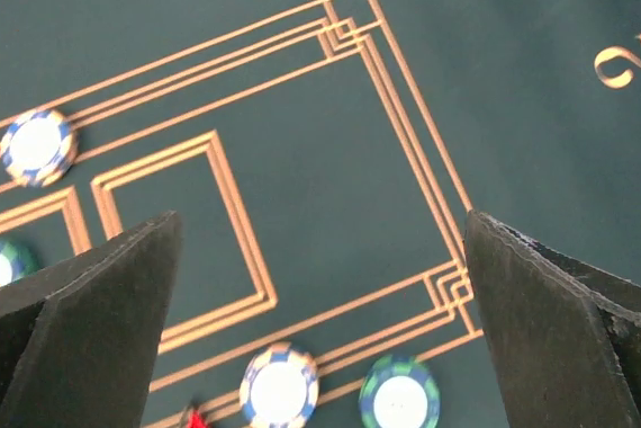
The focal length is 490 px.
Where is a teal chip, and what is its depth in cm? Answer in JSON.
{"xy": [398, 397], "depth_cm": 25.0}
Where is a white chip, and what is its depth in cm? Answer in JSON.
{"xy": [279, 386], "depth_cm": 25.1}
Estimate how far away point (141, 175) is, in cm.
29.0
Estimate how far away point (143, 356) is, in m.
0.116
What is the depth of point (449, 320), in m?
0.268
